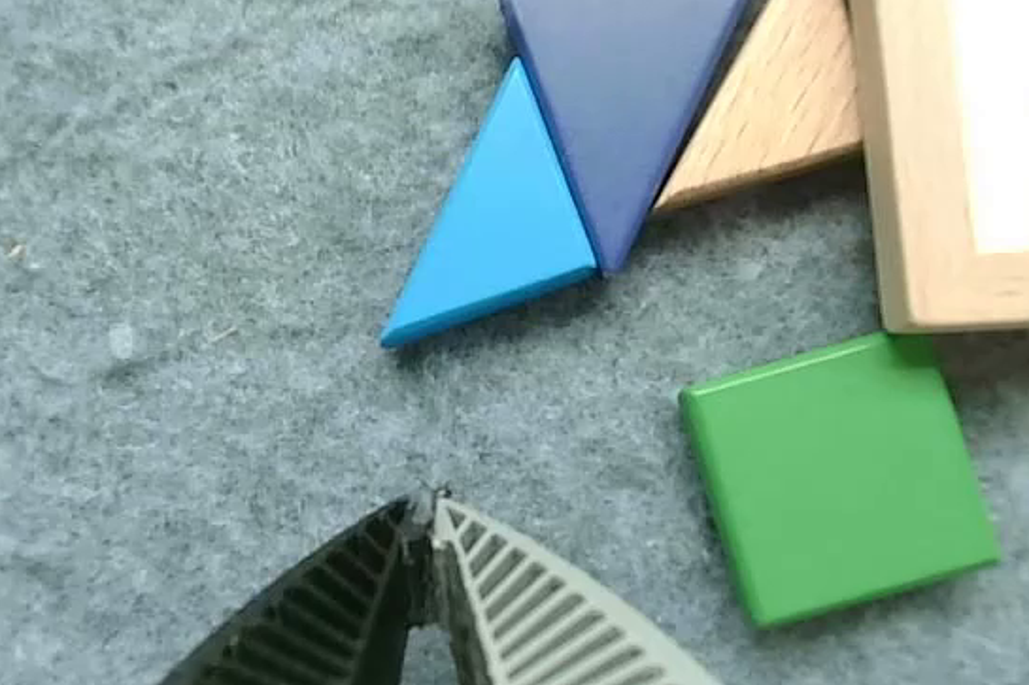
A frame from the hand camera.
Q: What would you say the width of the green square seen at column 837, row 474 is?
A: About 35 millimeters
Q: What's the distance to the green square seen at column 837, row 474 from the camera position?
A: About 118 millimeters
Q: How far apart are the green square seen at column 837, row 474 and the light blue triangle seen at column 499, row 223 in real space, point to point?
A: About 59 millimeters
